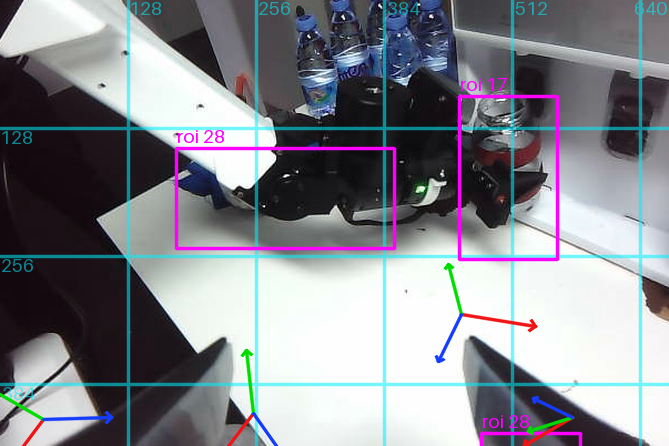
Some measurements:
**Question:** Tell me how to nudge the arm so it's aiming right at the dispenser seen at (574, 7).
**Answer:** Right 18.2 cm, then up 1.5 cm.

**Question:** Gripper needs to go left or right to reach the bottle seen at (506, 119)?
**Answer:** Right.

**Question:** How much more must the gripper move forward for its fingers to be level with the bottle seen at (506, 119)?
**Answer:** 39.2 cm.

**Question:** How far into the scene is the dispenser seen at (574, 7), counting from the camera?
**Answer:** 38.5 cm.

